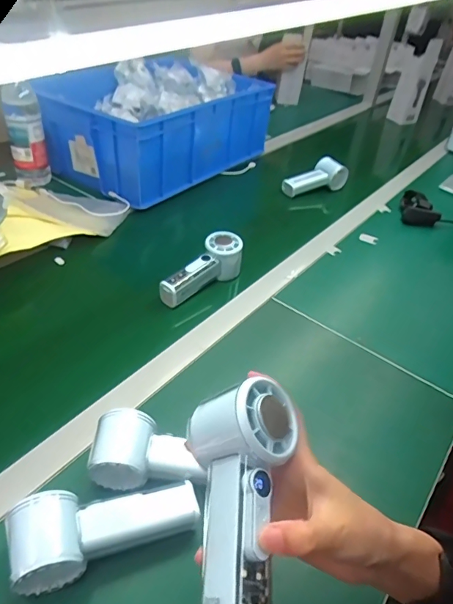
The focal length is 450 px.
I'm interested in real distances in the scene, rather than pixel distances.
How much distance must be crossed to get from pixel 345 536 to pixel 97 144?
791 mm

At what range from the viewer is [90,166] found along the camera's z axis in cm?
89.7

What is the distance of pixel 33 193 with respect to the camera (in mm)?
887

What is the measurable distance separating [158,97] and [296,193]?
0.39 metres

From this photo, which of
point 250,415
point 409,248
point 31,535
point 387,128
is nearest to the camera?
point 250,415

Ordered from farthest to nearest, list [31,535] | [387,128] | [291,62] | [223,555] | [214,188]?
[387,128], [291,62], [214,188], [31,535], [223,555]

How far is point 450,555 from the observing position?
320 mm

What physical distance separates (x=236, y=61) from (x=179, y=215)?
32.64 inches

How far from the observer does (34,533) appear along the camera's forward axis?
1.129ft

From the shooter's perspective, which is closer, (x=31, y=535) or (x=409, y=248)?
(x=31, y=535)

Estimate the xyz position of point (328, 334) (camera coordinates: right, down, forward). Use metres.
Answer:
(0.145, 0.046, 0.636)

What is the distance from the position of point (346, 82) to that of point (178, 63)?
2.856ft

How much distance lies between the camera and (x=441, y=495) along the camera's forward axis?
105.5 cm

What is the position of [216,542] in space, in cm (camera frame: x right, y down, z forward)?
(-0.6, 14.2, 26.3)

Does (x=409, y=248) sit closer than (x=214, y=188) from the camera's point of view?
Yes

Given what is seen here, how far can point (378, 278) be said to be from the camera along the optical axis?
901 millimetres

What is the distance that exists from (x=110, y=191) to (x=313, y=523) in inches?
30.12

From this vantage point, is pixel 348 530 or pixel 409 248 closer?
pixel 348 530

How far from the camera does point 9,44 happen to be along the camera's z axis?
1.62m

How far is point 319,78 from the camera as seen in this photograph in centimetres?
185.0

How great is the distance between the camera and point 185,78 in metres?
1.12

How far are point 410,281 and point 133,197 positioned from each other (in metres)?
0.57

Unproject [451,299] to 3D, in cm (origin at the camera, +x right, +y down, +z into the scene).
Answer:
(43.2, -0.5, 85.9)
